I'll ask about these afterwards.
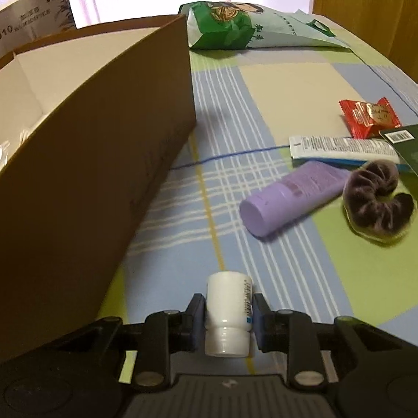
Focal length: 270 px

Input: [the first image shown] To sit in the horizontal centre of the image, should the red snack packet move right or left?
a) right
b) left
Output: b
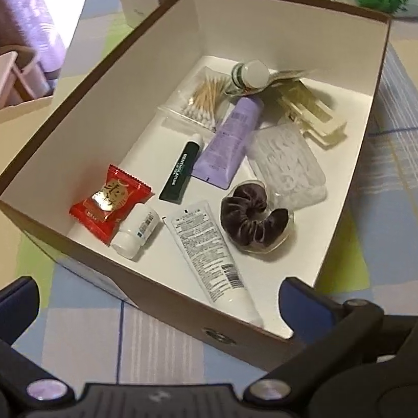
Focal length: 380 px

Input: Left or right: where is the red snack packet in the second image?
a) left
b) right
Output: a
